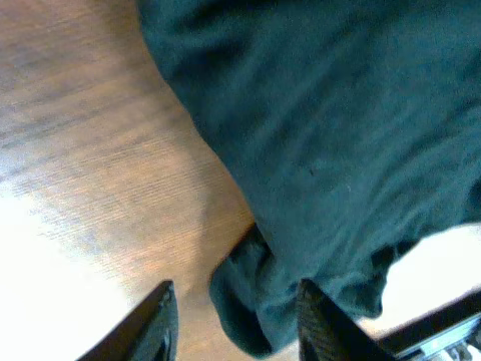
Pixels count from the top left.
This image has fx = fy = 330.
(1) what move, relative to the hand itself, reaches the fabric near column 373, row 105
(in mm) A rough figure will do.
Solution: right: 60 millimetres, up: 39 millimetres and forward: 73 millimetres
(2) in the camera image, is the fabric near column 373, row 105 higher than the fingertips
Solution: yes
